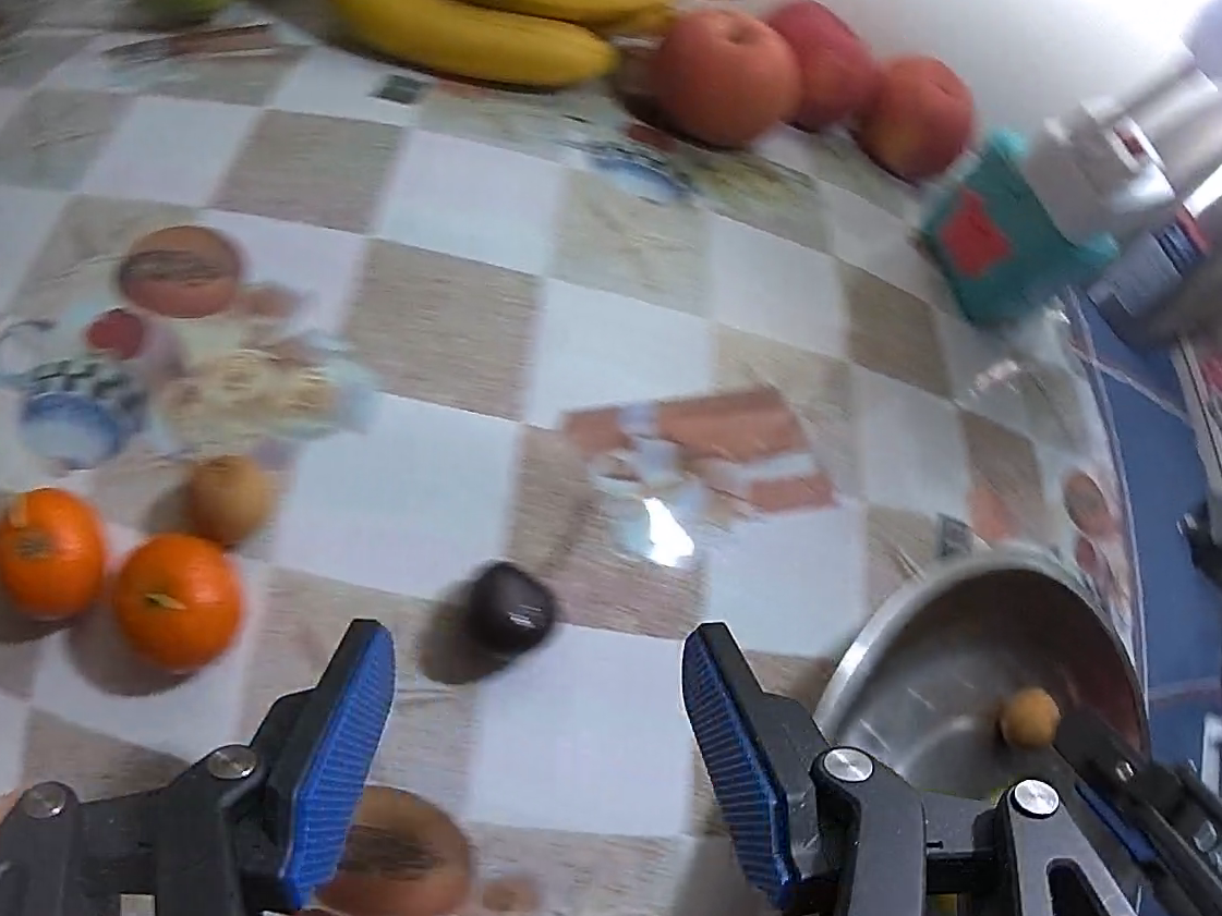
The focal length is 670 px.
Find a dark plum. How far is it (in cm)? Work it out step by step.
Location: (510, 609)
Endpoints: (474, 576), (541, 643)
Size in the image = sqrt((541 - 474)^2 + (643 - 576)^2) = 95 px
Physical size ≈ 2.6 cm
Depth = focal length * physical size / size in the image = 670 * 2.6 / 95 = 18.3 cm
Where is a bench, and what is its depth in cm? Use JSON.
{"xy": [475, 300], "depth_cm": 23.2}
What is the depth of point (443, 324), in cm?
22.5
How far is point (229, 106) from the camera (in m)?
0.244
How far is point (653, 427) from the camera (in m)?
0.227
